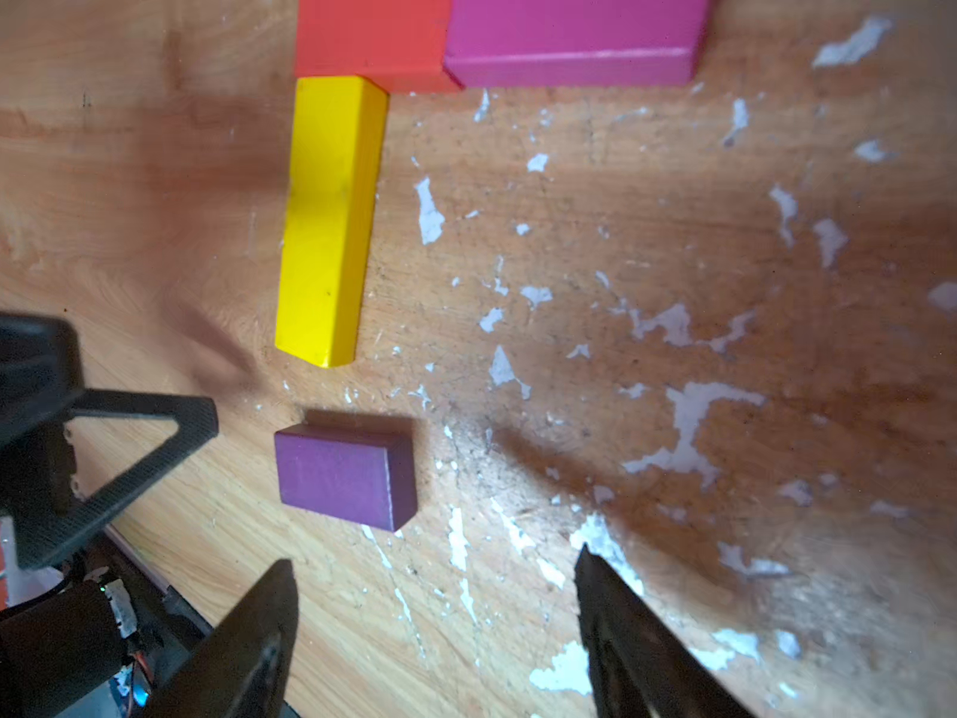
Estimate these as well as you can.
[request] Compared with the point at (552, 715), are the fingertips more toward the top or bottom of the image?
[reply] top
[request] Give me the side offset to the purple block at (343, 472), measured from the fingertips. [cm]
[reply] left 3.5
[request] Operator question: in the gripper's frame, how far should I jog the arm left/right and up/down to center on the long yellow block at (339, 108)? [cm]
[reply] left 3.4, up 9.5
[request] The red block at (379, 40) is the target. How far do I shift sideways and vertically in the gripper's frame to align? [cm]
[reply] left 1.9, up 11.1
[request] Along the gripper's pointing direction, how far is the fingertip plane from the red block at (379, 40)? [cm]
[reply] 8.3
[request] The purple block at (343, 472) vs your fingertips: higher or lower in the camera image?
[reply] higher
